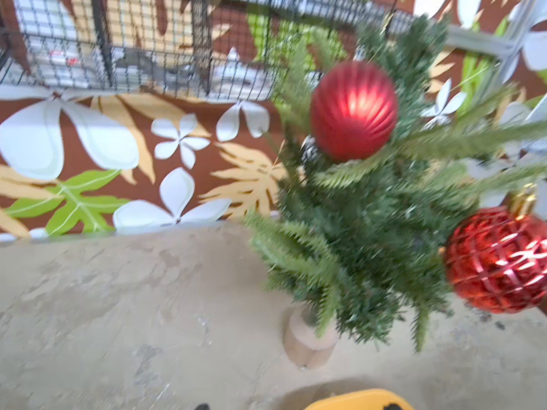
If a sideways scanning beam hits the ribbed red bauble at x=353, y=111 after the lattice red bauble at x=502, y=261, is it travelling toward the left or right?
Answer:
left
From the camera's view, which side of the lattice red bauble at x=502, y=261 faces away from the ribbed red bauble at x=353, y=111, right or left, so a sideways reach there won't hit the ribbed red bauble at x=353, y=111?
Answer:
right
